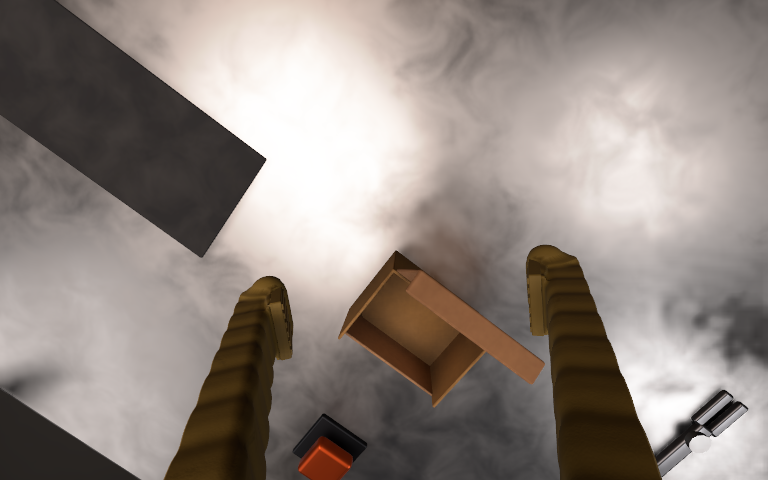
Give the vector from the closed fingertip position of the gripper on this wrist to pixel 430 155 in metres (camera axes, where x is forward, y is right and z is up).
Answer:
(0.166, 0.036, 0.121)

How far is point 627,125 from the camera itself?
1.244 feet

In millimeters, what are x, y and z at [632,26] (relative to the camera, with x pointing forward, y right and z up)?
(360, 237, 204)

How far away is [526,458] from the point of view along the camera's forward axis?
467 millimetres

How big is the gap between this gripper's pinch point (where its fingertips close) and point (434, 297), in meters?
0.04

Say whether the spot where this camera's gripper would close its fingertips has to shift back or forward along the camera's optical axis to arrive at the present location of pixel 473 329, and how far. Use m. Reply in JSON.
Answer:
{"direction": "forward", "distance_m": 0.032}

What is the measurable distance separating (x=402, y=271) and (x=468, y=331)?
0.266 feet

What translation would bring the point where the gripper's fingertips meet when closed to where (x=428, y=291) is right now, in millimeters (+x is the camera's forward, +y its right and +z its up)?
(29, 18, -4)

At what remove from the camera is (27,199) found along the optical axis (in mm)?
437

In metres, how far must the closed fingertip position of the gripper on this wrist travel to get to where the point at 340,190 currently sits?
0.21

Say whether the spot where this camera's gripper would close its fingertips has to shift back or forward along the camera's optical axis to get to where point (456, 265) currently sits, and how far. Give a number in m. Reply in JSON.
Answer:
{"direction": "forward", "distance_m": 0.189}

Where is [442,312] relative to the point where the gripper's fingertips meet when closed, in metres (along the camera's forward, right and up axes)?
(0.030, 0.027, -0.018)

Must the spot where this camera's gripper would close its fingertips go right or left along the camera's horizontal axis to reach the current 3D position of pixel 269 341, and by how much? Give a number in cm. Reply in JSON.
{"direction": "left", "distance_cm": 6.9}

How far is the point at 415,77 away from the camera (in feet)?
1.25

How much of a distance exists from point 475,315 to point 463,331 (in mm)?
14

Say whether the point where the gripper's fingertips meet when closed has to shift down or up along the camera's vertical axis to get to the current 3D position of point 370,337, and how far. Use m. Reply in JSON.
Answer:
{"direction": "down", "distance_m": 0.073}

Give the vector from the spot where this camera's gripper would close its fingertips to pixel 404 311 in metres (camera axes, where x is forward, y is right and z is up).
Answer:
(0.202, 0.010, -0.050)

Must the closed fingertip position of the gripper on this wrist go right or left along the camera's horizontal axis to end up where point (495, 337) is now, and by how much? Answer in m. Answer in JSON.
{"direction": "right", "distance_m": 0.065}

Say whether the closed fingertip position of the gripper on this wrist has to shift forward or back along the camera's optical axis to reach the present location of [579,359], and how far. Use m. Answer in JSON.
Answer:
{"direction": "back", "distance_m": 0.119}

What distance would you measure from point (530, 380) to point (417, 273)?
11.1cm
